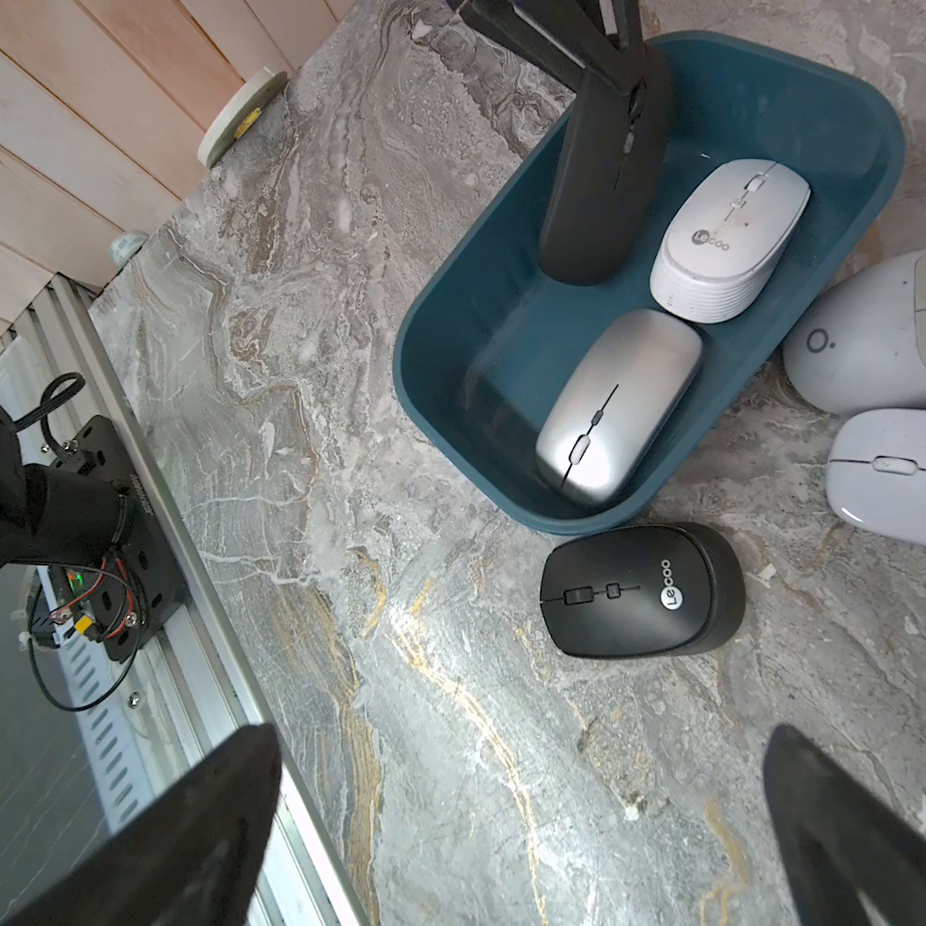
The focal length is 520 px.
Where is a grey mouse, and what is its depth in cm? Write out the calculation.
Pixel: (635, 371)
Edges: (559, 490), (671, 316)
Span in pixels = √((671 - 559)² + (490 - 316)²) = 207 px
Real span ≈ 10.8 cm
Depth = focal length × real span / span in pixels = 520 × 10.8 / 207 = 27.1 cm
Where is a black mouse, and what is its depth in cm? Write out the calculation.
Pixel: (640, 589)
Edges: (540, 599), (743, 584)
Span in pixels = √((743 - 540)² + (599 - 584)²) = 204 px
Real span ≈ 9.8 cm
Depth = focal length × real span / span in pixels = 520 × 9.8 / 204 = 25.0 cm
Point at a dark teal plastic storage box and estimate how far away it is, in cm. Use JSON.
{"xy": [496, 336], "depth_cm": 33.5}
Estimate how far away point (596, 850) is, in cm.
24.6
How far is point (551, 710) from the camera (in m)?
0.27
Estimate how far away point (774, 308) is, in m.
0.28
